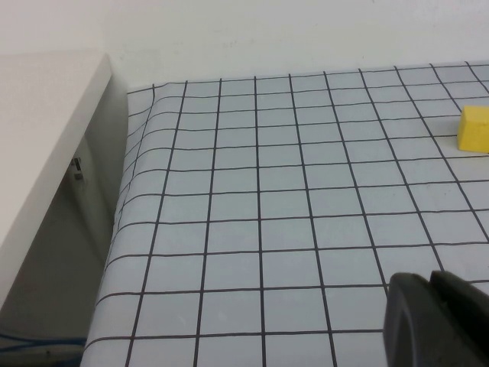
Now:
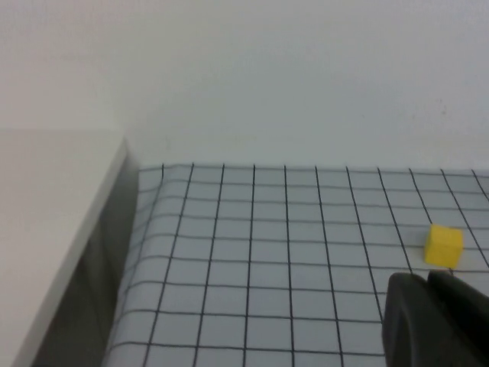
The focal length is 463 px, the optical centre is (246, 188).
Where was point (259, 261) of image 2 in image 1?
[268, 164]
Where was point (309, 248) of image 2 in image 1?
[324, 147]
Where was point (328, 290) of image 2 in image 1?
[351, 185]
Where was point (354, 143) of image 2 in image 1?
[366, 37]
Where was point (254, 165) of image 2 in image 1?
[255, 76]
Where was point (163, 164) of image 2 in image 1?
[154, 84]
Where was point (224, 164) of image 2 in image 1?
[221, 78]
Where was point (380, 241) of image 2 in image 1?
[406, 134]
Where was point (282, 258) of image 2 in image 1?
[294, 160]
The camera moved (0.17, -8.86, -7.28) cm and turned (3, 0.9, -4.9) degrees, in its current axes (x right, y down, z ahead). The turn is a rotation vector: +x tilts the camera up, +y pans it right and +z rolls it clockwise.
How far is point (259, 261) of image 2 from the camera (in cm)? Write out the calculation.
Same point in image 1: (268, 164)
Lens distortion: small
Corrected for the turn = (268, 164) rotated by (-3, -0.9, 4.9) degrees = (262, 190)
Shift in y = 190 - 261 = -71 px
Pixels from centre = 190 - 188 = 2 px
Depth = (focal length * move down - pixels from centre * move ahead) / shift = (463 * (-8.86) - 2 * (-7.28)) / (-71) = (-4102.18 - (-14.56)) / (-71) = -4087.62 / (-71) = 57.6 cm
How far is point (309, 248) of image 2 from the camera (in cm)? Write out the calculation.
Same point in image 1: (324, 147)
Lens distortion: small
Corrected for the turn = (324, 147) rotated by (-3, -0.9, 4.9) degrees = (318, 178)
Shift in y = 178 - 248 = -70 px
Pixels from centre = 178 - 188 = -10 px
Depth = (focal length * move down - pixels from centre * move ahead) / shift = (463 * (-8.86) - (-10) * (-7.28)) / (-70) = (-4102.18 - 72.8) / (-70) = -4174.98 / (-70) = 59.6 cm
